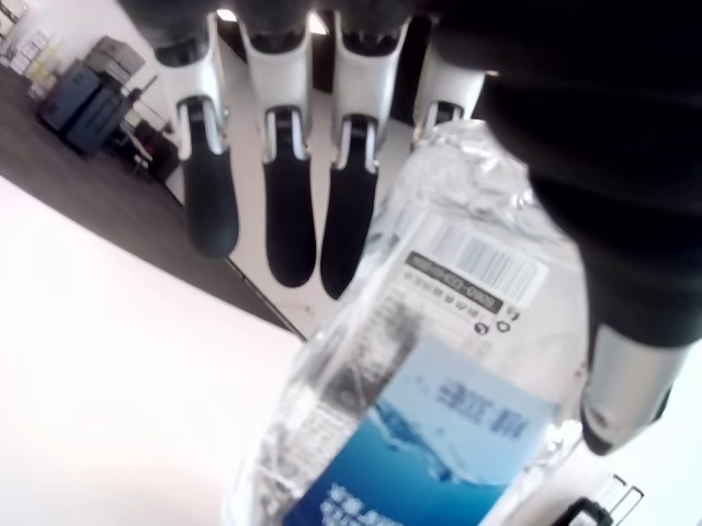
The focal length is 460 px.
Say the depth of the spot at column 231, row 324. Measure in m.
0.747 meters
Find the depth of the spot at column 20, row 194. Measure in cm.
43.6 centimeters
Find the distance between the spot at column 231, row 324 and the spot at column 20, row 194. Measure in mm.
419 millimeters
